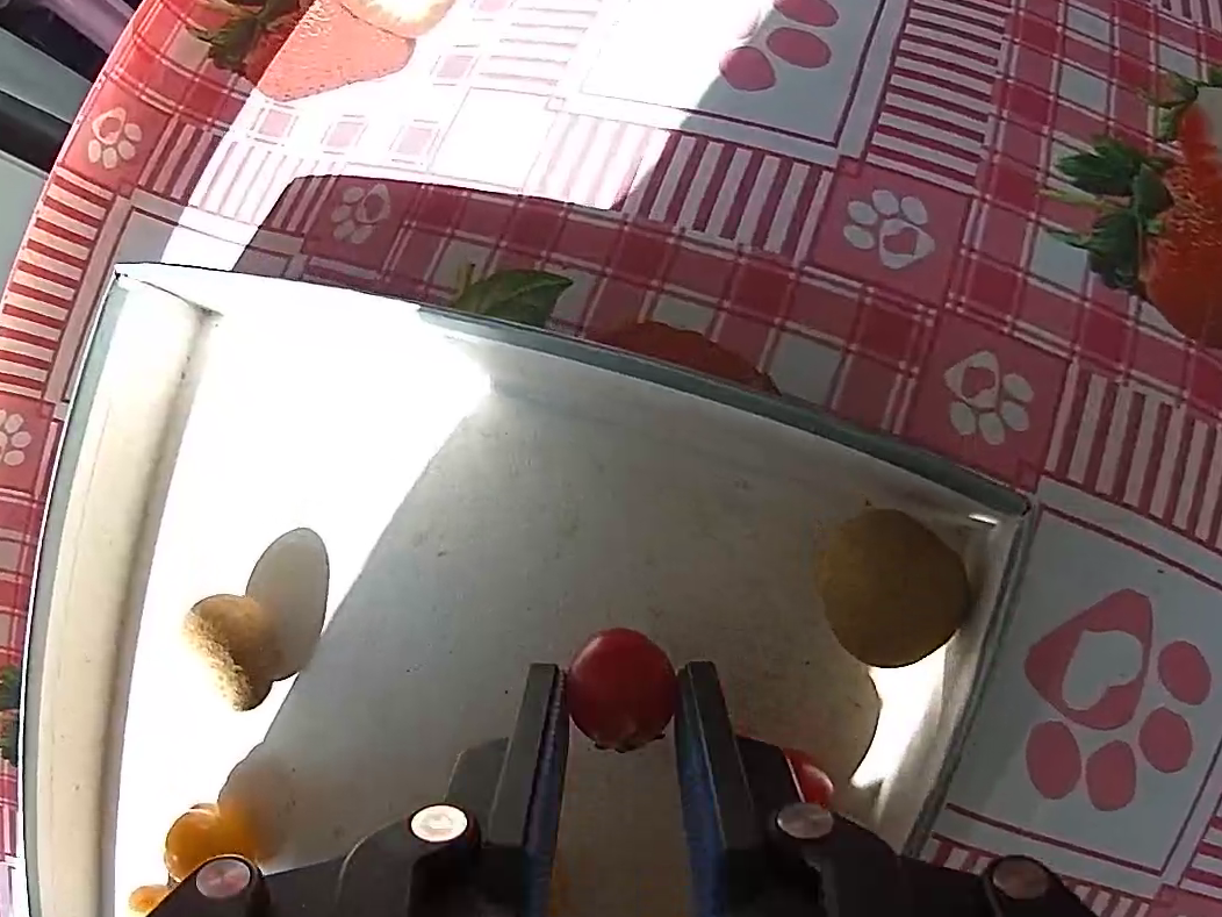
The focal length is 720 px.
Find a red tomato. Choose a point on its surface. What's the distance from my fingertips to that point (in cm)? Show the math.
Where the fingertips would meet: pixel (622, 704), depth ≈ 12.9 cm
Red tomato: pixel (618, 692), depth ≈ 11.6 cm
Forward = object depth − fingertip depth = 11.6 − 12.9 = -1.3 cm
Right of the fingertips ≈ -0.1 cm
Down from the fingertips ≈ -0.6 cm
Total distance = √(forward² + right² + down²) = √((-1.3)² + (-0.1)² + (-0.6)²) = 1.4 cm
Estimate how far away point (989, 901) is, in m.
0.062
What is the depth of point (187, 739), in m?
0.167
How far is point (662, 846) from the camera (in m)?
0.133
